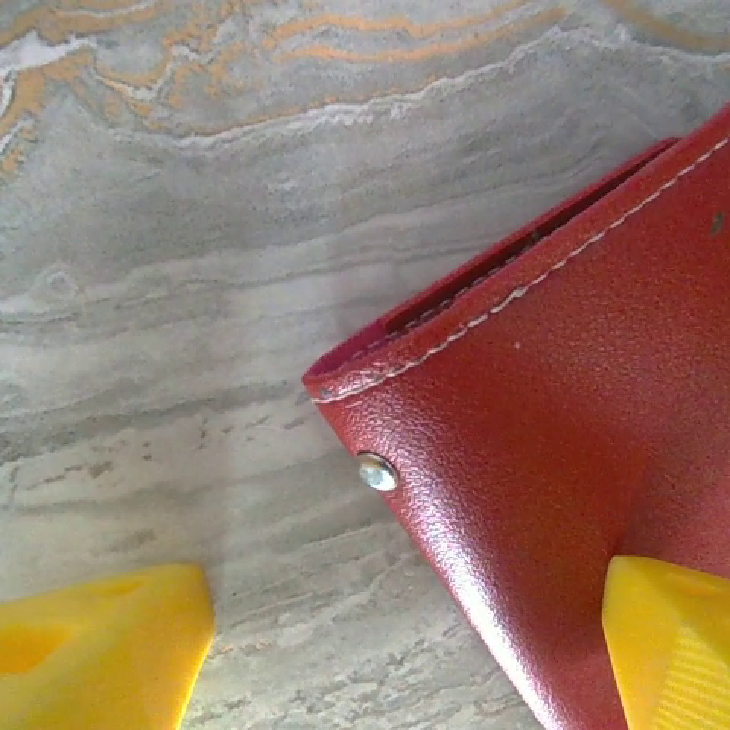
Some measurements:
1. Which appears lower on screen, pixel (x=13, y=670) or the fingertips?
In the image, pixel (x=13, y=670) appears lower than the fingertips.
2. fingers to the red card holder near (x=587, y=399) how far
I estimate 4.1 centimeters.
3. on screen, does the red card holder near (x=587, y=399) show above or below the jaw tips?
In the picture, the red card holder near (x=587, y=399) is above the jaw tips.
